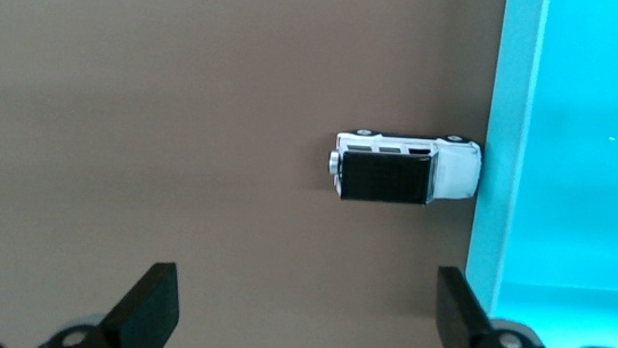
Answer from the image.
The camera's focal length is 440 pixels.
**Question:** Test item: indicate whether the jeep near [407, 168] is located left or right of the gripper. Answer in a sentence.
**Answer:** With the gripper as reference, the jeep near [407, 168] sits to the right.

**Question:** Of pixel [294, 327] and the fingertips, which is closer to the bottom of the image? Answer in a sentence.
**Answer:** Pixel [294, 327] is nearer the bottom of the image than the fingertips.

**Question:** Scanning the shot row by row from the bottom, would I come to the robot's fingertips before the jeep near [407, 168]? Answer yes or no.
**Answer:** Yes.

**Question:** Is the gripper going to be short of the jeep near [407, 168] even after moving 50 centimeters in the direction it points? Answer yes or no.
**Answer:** No

